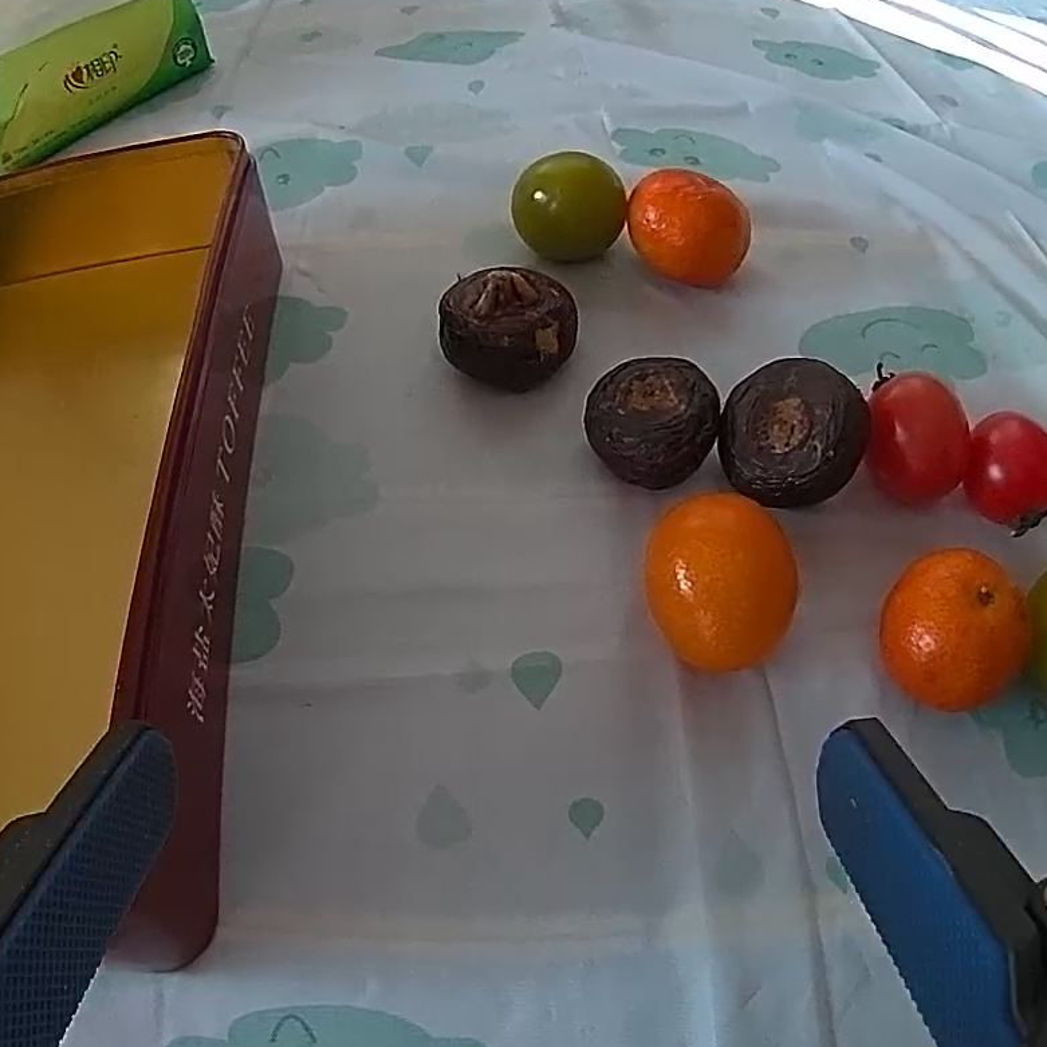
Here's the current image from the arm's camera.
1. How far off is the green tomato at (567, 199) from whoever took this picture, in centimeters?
Looks like 24.4 centimeters.
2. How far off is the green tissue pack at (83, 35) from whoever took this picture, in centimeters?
Looks like 30.9 centimeters.
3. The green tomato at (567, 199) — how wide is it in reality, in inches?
About 1.4 inches.
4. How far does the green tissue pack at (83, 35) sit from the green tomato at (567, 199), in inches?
The distance is about 10.2 inches.
